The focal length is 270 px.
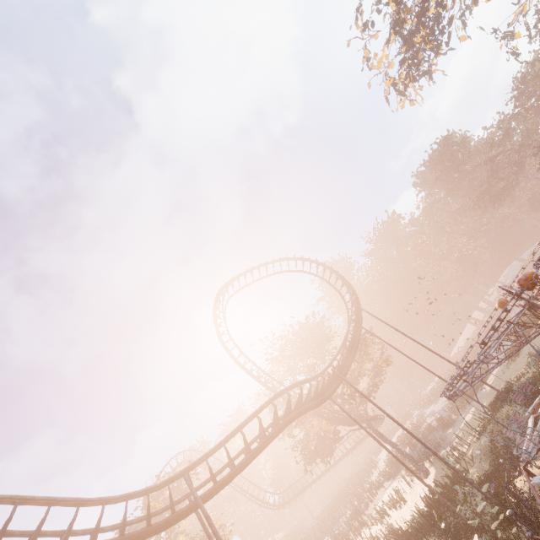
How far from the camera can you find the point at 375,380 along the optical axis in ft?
99.8

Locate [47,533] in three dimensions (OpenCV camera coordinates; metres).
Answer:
(-7.83, 9.28, 9.51)

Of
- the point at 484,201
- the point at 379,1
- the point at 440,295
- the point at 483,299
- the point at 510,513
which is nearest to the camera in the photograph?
the point at 510,513

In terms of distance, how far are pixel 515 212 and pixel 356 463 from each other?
7460 centimetres

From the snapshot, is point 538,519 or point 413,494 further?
point 413,494

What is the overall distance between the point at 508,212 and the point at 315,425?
7680 centimetres

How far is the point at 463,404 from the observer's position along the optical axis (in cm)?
3103

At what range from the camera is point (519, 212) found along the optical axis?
68.4m

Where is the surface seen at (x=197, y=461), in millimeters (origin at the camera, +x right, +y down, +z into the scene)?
(-2976, 7791, 11008)

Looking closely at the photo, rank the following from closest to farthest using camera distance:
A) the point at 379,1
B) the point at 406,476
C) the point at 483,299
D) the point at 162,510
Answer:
the point at 162,510
the point at 379,1
the point at 406,476
the point at 483,299

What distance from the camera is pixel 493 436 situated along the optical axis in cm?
1705

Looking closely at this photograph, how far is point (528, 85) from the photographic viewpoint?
5100 cm

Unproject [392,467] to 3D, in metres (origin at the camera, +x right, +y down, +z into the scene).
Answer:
(14.66, 23.53, 32.25)

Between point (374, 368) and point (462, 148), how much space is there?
2041 inches

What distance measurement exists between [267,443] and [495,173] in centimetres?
6310

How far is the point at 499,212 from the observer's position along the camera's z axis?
7088 centimetres

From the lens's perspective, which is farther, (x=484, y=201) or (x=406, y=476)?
(x=484, y=201)

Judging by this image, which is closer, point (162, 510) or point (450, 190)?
point (162, 510)

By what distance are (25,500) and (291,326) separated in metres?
27.8

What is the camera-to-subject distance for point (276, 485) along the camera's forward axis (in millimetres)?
52562

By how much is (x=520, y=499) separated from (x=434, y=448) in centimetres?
2226

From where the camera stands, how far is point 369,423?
93.3 ft

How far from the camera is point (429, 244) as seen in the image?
211 feet
